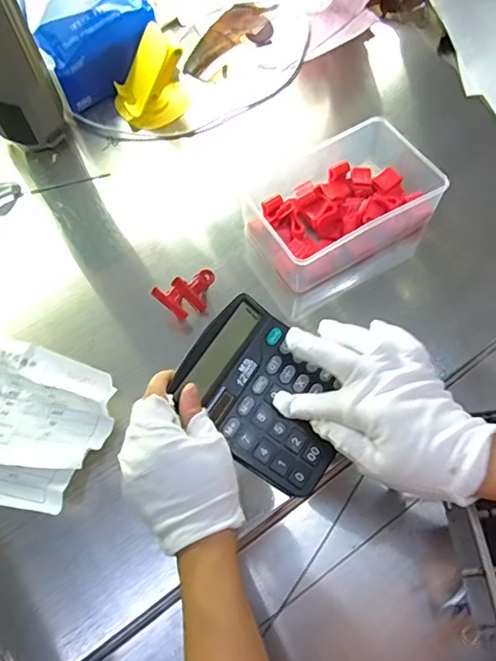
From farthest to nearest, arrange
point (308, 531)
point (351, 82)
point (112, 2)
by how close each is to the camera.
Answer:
point (308, 531) > point (351, 82) > point (112, 2)

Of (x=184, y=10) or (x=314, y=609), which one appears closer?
(x=184, y=10)

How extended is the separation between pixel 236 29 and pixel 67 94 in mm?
239

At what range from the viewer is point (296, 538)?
3.397 feet

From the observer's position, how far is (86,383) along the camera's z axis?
1.331 ft

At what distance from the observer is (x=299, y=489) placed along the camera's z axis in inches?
15.43

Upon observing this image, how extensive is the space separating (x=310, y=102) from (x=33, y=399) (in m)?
0.644

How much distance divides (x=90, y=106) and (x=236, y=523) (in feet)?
1.708

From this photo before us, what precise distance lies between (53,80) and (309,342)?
43.3 cm

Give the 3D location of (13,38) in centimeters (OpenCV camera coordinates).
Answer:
(-22.7, -28.2, 47.8)

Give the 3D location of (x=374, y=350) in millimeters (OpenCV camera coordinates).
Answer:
(99, 16, 387)

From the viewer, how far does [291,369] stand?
425 mm

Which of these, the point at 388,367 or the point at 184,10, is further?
the point at 184,10

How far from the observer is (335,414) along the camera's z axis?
0.375 m

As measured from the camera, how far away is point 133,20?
573 mm

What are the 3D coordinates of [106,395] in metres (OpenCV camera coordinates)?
(-0.116, 0.053, 0.404)

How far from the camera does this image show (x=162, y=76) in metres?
0.570

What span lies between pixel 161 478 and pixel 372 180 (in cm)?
35.9

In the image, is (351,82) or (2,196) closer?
(2,196)

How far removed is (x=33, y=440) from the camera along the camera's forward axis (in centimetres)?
41.2

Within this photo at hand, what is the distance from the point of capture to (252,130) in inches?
33.55

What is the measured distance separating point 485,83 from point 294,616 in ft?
3.500

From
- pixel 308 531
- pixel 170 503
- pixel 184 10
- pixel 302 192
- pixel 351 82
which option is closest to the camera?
pixel 170 503
